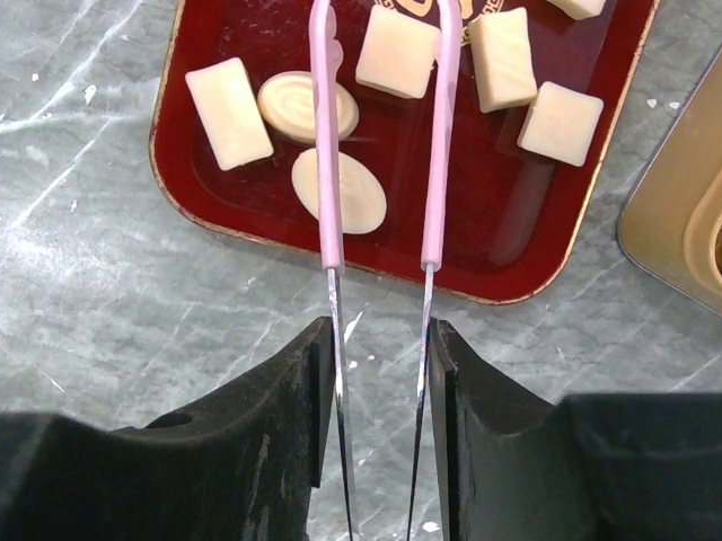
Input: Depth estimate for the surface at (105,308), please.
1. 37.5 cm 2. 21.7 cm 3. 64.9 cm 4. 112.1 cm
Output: 2
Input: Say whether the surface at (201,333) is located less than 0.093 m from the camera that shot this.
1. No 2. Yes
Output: 1
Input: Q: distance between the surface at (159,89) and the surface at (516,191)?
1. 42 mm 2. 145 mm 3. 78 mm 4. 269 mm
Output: 2
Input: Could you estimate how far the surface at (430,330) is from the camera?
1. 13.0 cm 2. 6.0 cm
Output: 1
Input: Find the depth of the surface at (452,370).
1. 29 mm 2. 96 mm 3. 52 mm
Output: 2
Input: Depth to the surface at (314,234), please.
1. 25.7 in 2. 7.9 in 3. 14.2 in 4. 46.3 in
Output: 2
